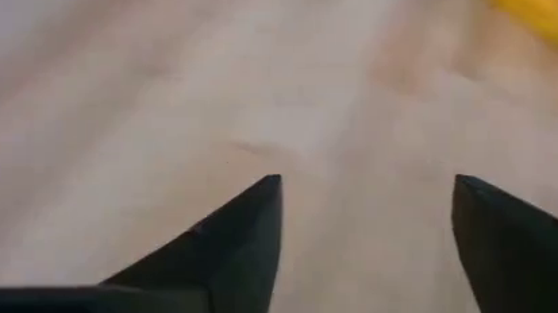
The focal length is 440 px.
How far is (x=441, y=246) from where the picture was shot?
22.4 cm

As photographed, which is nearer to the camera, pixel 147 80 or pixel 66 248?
pixel 66 248

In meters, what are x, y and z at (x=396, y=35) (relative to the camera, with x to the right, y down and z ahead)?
(0.088, -0.090, 0.316)

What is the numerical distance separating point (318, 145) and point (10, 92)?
14.9 centimetres

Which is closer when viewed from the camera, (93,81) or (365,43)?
(93,81)

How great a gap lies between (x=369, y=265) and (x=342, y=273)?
15mm

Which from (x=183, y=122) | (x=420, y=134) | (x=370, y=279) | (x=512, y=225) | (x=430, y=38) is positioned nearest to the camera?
(x=512, y=225)

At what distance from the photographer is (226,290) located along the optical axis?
0.068 m

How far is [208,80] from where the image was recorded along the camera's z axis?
9.76 inches

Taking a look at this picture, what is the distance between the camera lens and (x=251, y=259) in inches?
3.18

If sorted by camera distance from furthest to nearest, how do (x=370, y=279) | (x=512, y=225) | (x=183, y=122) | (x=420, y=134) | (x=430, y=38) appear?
1. (x=430, y=38)
2. (x=420, y=134)
3. (x=183, y=122)
4. (x=370, y=279)
5. (x=512, y=225)

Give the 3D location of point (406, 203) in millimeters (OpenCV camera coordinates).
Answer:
(69, 25, 234)

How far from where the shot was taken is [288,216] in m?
0.214

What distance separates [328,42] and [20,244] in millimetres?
203

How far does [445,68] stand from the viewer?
1.012 ft

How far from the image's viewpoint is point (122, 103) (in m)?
0.227

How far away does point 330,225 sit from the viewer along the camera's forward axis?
216mm

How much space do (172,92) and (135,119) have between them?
2.5cm

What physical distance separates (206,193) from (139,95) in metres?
0.065

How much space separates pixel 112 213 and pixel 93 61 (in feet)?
0.288

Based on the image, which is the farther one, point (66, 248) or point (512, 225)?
point (66, 248)

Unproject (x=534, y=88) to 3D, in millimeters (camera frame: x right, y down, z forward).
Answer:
(203, -54, 323)

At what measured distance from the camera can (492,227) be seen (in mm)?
81
